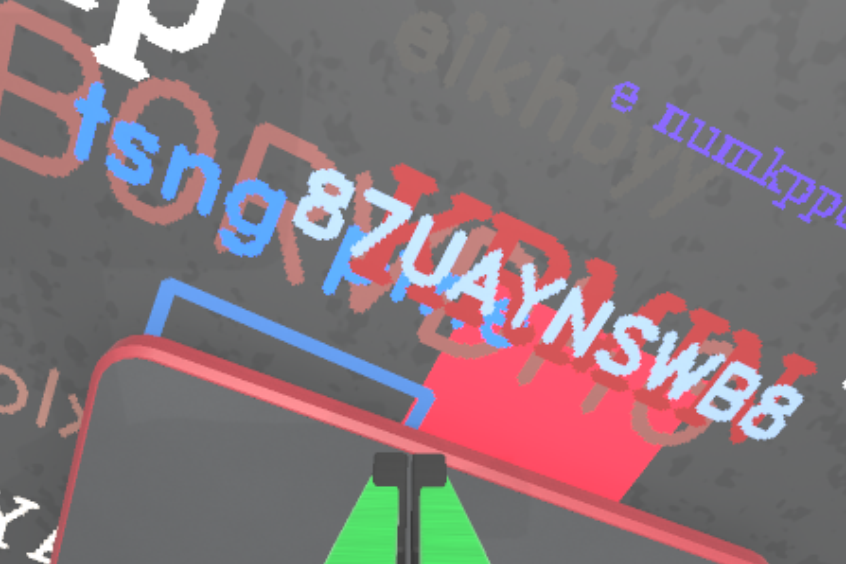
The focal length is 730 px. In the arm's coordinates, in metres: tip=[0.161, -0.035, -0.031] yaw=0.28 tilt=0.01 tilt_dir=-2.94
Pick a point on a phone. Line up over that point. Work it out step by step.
Phone: pixel (271, 487)
Where the gripper would land: (412, 403)
Offset right in the image: about -0.030 m
Offset up in the image: about -0.016 m
Image right, in the arm's axes = (cos(yaw), sin(yaw)) = (cos(0.28), sin(0.28)) = (0.961, 0.276)
Image up, in the arm's axes = (-sin(yaw), cos(yaw)) = (-0.276, 0.961)
Move = offset right * image right + offset up * image up = -0.030 * (0.961, 0.276) + (-0.016) * (-0.276, 0.961) = (-0.024, -0.024) m
Target = tip + move = (0.161, -0.035) + (-0.024, -0.024) = (0.137, -0.059) m
Distance to move = sqrt((-0.024)^2 + (-0.024)^2) = 0.034 m
Already lined up (within 0.02 m)? 0.034 >= 0.02, so no
